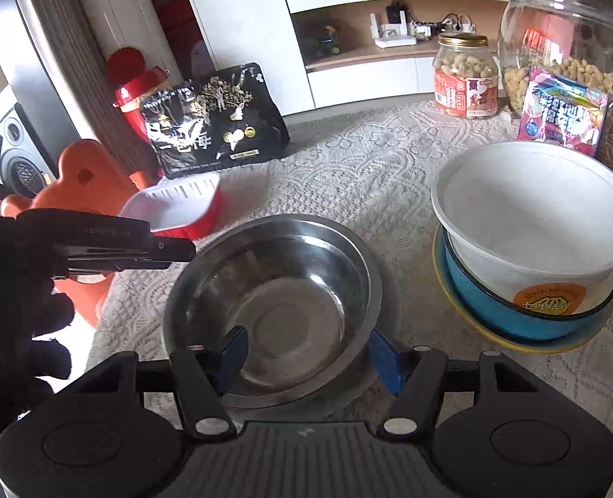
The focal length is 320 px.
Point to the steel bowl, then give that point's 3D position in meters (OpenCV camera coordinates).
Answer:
(274, 293), at (-0.030, 0.042, 0.296)

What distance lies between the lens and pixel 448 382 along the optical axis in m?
0.078

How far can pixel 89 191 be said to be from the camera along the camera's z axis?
0.531 meters

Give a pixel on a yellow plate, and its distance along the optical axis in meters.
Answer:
(473,323), 0.177 meters

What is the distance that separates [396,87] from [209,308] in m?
1.654

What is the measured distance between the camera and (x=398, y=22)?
1.479 metres

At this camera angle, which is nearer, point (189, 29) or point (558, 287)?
point (558, 287)

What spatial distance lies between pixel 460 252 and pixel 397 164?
0.265m

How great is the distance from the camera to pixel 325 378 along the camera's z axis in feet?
0.581

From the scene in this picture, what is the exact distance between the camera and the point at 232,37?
132.2cm

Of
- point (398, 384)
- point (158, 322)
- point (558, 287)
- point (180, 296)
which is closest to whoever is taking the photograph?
point (398, 384)

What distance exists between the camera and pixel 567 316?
13.9 cm

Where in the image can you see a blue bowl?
[516, 315]

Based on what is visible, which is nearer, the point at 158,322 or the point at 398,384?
the point at 398,384

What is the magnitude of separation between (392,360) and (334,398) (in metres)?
0.106

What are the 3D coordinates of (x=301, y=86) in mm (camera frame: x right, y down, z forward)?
(-26, -861, 1535)

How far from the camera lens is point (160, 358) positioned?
0.927 ft

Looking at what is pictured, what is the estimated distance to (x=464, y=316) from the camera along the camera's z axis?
18.1 cm

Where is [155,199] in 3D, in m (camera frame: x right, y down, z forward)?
(-0.246, -0.082, 0.475)

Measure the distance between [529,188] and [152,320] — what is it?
39.4 cm
